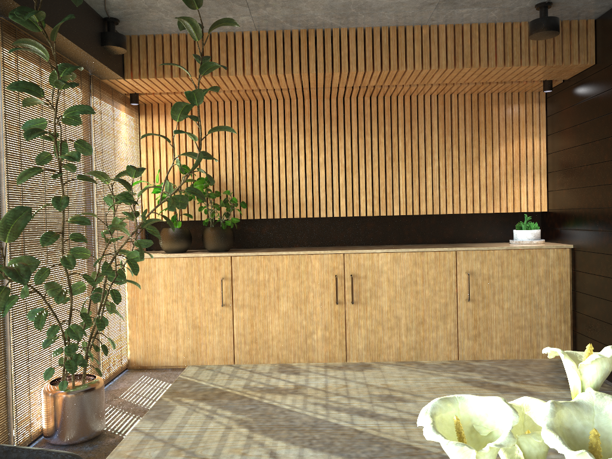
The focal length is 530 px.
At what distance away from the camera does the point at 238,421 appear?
6.08 feet

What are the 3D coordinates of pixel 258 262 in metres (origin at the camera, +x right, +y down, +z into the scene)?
(-0.52, 0.36, 5.82)

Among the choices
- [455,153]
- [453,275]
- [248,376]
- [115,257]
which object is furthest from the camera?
[455,153]

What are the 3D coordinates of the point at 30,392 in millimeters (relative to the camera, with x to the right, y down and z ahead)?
(-2027, 1197, 3895)

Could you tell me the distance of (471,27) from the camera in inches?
204

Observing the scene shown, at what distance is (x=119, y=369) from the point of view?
5.63 metres

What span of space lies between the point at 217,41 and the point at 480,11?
2.52 metres

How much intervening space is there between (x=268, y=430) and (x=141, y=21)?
4.30 meters

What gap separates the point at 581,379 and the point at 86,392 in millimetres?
3929

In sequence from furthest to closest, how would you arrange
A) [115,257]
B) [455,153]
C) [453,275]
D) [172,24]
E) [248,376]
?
[455,153] > [453,275] > [172,24] > [115,257] > [248,376]

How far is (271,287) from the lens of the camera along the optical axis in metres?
5.82

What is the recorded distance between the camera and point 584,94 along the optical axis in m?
5.40

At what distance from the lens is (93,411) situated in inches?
156

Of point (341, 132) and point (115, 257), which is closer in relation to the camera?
point (115, 257)

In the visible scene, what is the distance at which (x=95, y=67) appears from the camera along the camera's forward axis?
488 cm

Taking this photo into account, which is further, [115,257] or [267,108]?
[267,108]

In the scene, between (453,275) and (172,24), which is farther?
(453,275)

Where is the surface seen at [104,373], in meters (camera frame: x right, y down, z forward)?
(-1.99, 1.42, 5.23)

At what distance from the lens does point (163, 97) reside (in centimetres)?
611

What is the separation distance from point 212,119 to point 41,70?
2.42m

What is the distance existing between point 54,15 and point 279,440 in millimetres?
3628

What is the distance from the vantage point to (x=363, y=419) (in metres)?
1.85

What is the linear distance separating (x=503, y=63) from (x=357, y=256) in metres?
2.43
